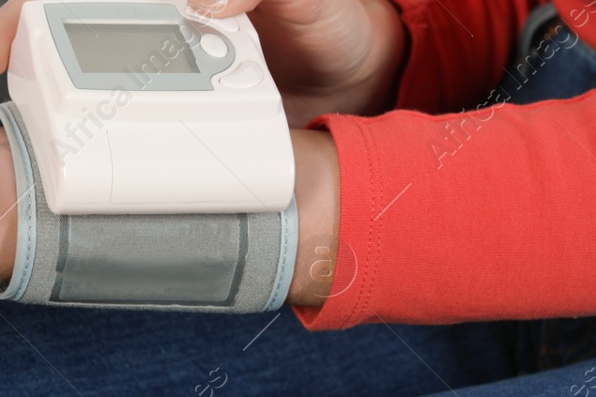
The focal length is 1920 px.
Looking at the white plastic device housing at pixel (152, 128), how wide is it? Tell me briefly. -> Around 7.4 centimeters, I'd say.
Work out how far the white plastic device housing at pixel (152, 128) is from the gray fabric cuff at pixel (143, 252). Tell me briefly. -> About 3.5 centimeters apart.
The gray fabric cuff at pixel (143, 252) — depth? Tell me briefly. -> It's roughly 50.1 centimeters from the lens.
